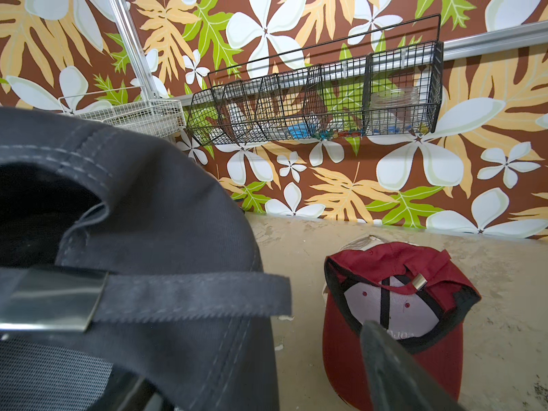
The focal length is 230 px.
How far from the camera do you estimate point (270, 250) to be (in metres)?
0.656

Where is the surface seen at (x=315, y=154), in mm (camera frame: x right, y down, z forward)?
(122, -139, 674)

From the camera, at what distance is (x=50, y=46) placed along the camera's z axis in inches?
22.51

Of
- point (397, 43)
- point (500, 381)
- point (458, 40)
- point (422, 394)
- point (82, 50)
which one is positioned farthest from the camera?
point (82, 50)

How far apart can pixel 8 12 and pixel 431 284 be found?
3.228ft

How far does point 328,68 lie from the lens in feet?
1.712

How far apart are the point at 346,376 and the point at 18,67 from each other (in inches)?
34.91

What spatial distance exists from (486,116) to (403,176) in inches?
7.45

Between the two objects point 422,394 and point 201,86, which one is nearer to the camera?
point 422,394

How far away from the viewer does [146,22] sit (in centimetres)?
69.4

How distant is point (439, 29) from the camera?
43.3cm

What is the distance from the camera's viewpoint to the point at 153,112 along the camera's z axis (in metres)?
0.785

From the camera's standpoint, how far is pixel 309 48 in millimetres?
547

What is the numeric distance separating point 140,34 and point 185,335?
935mm

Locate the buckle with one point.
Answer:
(48, 302)

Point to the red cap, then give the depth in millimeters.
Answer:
(403,259), 402 millimeters

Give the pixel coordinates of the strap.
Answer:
(211, 294)

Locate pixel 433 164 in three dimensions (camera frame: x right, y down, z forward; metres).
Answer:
(0.385, -0.093, 0.559)

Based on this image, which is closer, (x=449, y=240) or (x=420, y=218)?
(x=449, y=240)

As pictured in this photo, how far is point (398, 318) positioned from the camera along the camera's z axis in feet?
1.279
